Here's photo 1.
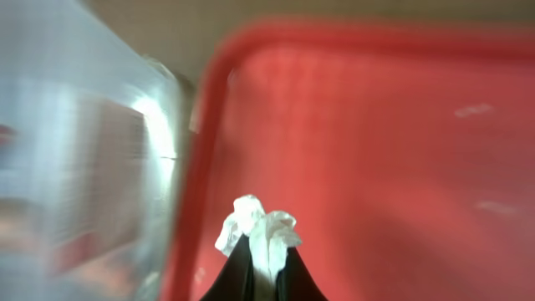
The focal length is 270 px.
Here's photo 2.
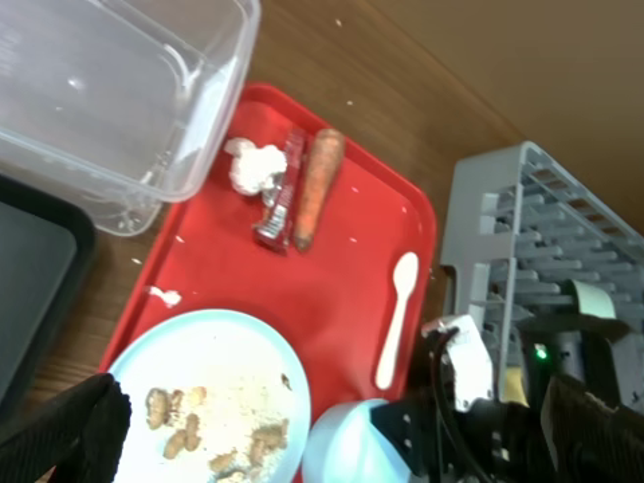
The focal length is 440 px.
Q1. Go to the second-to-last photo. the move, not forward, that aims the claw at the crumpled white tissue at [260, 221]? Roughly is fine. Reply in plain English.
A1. Before approaching the crumpled white tissue at [260, 221], the arm must first move 2 mm left and 10 mm up.

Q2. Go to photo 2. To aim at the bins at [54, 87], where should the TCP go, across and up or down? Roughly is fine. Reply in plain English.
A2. For the TCP to aim directly at the bins at [54, 87], the required in-plane correction is 219 mm left and 33 mm up.

